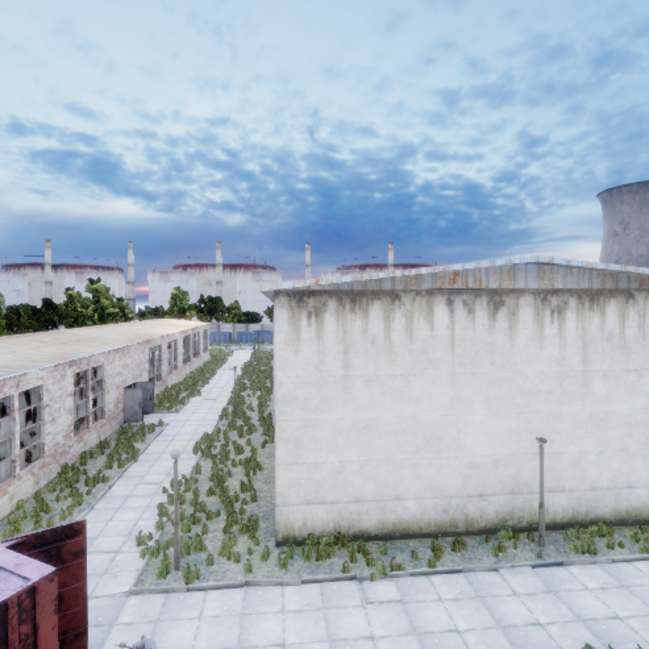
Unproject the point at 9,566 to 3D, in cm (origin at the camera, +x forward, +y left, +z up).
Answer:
(713, 531, -408)

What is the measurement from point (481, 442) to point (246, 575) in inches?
321

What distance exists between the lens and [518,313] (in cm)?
1388

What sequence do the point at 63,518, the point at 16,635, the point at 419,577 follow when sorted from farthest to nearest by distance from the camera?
the point at 63,518
the point at 419,577
the point at 16,635

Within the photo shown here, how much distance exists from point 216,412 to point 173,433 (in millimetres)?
5020

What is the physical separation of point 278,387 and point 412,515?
5.98 m

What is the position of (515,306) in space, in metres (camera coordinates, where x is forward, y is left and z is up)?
(13.85, -6.20, 0.60)

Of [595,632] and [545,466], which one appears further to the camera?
[545,466]

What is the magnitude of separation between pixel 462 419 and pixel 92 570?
11.9 meters

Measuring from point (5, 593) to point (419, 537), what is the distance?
36.5 feet

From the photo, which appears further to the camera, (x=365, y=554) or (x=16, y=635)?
(x=365, y=554)

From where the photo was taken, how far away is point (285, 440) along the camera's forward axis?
43.3 ft

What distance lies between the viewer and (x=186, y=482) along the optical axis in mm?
17179

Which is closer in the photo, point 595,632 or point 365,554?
point 595,632

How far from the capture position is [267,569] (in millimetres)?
12218

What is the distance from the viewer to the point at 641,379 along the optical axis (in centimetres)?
1447

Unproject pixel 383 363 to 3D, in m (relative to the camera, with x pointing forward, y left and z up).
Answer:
(13.43, -1.86, -1.25)

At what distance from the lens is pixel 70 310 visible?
5232 centimetres

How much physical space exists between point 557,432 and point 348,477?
23.3 ft

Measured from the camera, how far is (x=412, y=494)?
13.7 m

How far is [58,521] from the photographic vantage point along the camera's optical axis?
14.8m

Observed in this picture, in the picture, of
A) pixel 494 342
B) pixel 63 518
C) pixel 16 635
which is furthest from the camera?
pixel 63 518

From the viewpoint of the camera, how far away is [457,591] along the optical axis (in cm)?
1133
